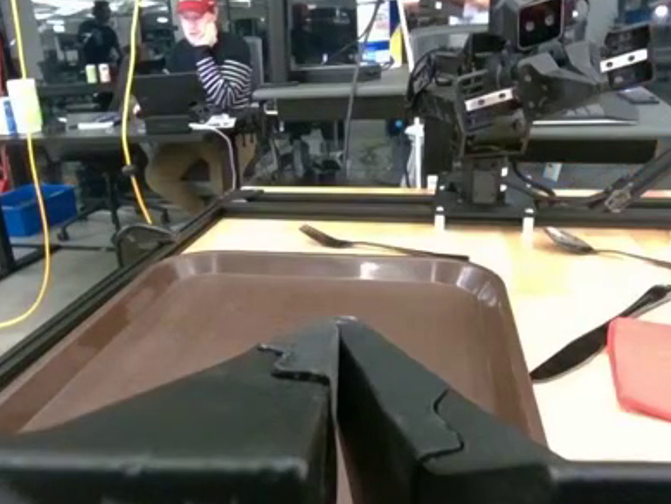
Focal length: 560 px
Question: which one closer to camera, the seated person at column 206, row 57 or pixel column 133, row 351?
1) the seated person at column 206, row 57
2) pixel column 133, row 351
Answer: 2) pixel column 133, row 351

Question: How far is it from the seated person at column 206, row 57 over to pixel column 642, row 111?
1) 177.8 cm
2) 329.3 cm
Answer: 1) 177.8 cm

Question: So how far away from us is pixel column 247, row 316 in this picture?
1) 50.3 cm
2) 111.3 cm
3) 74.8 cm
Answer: 1) 50.3 cm

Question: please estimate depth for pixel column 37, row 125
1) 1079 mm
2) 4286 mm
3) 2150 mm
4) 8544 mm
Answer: 3) 2150 mm

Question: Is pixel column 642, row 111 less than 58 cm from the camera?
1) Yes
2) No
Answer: 2) No

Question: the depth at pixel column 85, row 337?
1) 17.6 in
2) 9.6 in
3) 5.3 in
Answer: 1) 17.6 in

